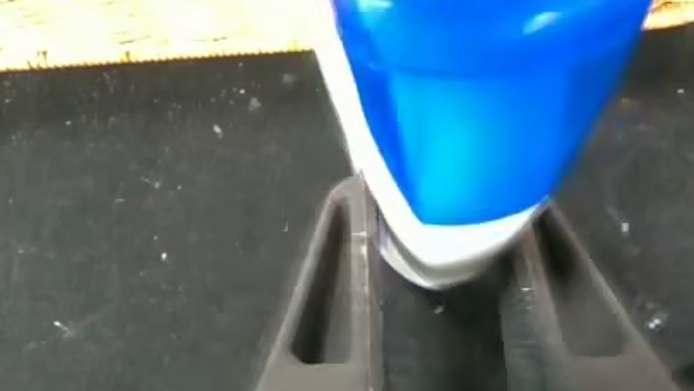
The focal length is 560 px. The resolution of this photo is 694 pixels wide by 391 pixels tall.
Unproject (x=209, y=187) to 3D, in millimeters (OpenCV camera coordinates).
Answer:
(-51, -3, 212)

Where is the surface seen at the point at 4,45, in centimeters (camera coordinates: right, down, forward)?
(-12.3, -5.4, 20.8)

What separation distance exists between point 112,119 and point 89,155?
0.02m

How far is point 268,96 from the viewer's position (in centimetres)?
21.7

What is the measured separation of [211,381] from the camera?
198 mm

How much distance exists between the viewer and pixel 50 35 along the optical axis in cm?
20.2

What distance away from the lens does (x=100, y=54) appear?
21.8cm

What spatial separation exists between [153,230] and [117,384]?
5.6 cm

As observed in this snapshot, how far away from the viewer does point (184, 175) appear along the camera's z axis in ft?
0.70

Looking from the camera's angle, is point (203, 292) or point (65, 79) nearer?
point (203, 292)

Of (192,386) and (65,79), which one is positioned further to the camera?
(65,79)

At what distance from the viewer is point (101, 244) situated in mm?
211

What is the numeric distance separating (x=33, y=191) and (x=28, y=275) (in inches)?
1.24

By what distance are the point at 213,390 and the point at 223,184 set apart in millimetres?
74

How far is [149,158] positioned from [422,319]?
0.12 meters

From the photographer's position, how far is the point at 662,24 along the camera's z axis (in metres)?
0.21

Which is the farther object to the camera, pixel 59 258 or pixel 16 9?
pixel 59 258

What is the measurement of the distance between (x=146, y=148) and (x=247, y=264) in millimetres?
60

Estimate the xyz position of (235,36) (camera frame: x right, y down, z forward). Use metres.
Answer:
(-0.040, -0.058, 0.207)

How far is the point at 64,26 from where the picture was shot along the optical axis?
197mm

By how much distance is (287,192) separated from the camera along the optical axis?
0.687ft
